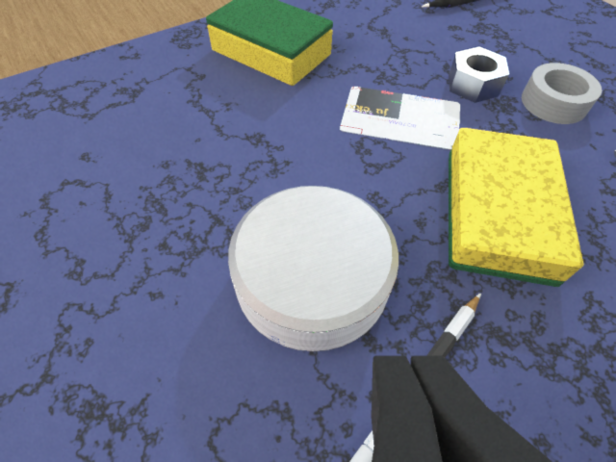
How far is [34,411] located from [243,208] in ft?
0.48

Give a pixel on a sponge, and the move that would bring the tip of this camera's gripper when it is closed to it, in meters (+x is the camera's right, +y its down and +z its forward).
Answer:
(510,209), offset (0.086, -0.055, 0.116)

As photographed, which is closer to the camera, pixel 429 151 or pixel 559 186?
pixel 559 186

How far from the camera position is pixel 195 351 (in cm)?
20.4

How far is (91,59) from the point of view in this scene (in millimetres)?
346

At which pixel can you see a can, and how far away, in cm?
[313, 267], 19.3 cm

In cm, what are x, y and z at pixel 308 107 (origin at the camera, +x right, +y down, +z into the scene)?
(0.0, -9.6, 31.3)

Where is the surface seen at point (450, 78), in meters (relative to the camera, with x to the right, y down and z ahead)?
(0.116, -0.123, 0.327)

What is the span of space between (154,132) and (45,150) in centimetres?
7.4

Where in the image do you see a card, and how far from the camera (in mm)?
(401, 117), 306 mm

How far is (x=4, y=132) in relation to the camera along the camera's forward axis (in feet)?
0.96

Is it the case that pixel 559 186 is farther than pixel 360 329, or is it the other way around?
pixel 559 186

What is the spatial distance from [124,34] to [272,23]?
83.53 inches

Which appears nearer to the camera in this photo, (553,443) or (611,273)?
(553,443)

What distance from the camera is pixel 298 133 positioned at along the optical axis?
0.30 m

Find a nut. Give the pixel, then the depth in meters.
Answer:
(475, 81), 0.306 meters

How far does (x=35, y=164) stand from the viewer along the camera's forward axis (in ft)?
0.91

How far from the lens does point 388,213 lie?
256 millimetres

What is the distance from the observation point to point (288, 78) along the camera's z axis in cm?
32.2

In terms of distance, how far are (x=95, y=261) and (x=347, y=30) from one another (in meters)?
0.30

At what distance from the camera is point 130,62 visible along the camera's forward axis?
344 millimetres
